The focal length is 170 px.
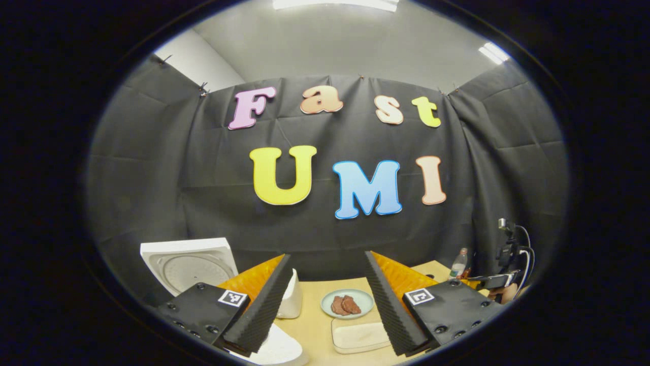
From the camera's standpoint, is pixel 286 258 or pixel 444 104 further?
pixel 444 104

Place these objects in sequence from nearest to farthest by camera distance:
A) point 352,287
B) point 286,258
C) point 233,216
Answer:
1. point 286,258
2. point 352,287
3. point 233,216

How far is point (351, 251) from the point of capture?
0.81m

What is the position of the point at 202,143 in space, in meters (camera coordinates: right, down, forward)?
(-0.811, -0.315, 0.805)

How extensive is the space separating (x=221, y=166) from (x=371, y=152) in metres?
0.87

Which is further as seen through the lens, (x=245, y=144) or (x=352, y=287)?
(x=245, y=144)

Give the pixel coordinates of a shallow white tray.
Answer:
(358,335)

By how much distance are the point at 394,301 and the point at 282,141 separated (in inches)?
36.23

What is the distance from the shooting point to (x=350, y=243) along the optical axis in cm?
81.8

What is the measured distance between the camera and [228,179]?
2.651ft

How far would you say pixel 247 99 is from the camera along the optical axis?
876 mm

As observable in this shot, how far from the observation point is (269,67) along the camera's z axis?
1.75 meters

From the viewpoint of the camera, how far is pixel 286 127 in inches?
34.25

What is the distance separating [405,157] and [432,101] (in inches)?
25.46

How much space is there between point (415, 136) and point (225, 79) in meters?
2.43

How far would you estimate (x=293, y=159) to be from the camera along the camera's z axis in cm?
85.8

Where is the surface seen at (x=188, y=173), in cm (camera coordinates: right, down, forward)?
(-87.8, -8.9, 76.1)

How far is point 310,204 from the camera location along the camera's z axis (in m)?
0.83
